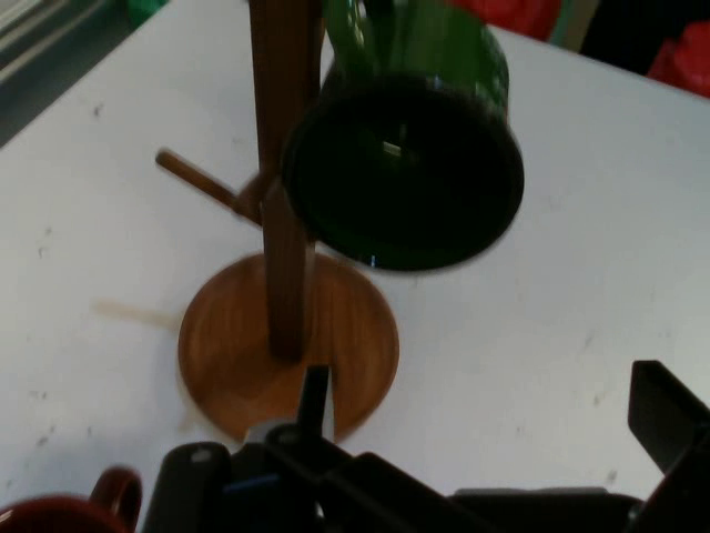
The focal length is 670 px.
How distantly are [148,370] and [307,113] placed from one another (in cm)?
28.2

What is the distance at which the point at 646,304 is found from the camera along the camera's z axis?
0.51 m

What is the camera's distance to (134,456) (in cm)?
42.2

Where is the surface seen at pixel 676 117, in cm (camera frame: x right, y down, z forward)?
(30.3, -14.1, 64.1)

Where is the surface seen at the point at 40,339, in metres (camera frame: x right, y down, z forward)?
(-0.217, 0.051, 0.466)

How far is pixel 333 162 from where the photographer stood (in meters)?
0.28

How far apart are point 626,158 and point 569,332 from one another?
0.20 m

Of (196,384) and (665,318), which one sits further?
(665,318)

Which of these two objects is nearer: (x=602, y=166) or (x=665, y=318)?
(x=665, y=318)

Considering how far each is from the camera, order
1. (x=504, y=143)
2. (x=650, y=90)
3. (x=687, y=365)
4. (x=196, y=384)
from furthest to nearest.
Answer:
(x=650, y=90), (x=687, y=365), (x=196, y=384), (x=504, y=143)

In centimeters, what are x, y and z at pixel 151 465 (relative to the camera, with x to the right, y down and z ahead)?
(-12.7, 12.4, 41.9)

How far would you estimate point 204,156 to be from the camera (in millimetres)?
579

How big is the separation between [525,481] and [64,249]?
1.210ft

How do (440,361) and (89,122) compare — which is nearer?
(440,361)

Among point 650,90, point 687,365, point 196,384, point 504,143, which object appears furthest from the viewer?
point 650,90

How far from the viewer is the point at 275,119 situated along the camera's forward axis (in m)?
0.27

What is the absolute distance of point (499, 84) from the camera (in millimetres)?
251

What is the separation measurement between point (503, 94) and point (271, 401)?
26.1cm

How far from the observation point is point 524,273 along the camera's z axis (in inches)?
20.63

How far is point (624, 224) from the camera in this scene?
560 mm

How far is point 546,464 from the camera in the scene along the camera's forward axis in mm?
435

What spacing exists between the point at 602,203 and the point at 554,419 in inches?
8.26

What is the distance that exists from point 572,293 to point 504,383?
100 mm
